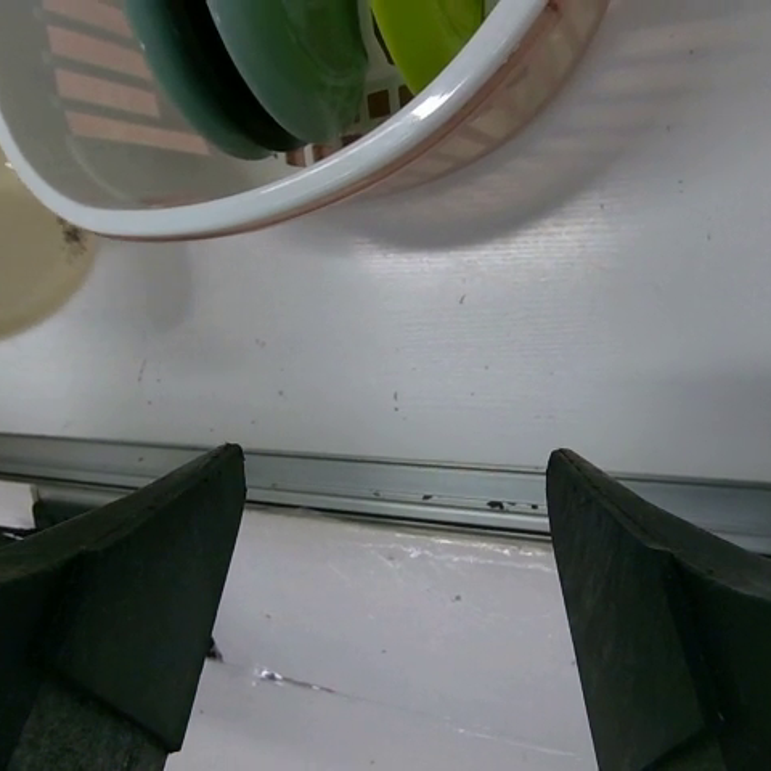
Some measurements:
toward the tan plate @ (5, 261), the camera-relative depth direction for the lime-green plate @ (426, 32): farther
Keeping the gripper fixed, to line up with it the tan plate @ (5, 261) would have to be pushed in this view to the right.
The vertical direction in the picture that takes the teal plate @ (297, 52) to the tan plate @ (5, 261) is down.
toward the tan plate @ (5, 261), the camera-relative depth direction for the teal plate @ (297, 52): farther
Looking at the image, the tan plate @ (5, 261) is positioned relative to the lime-green plate @ (426, 32) in this vertical direction: down.
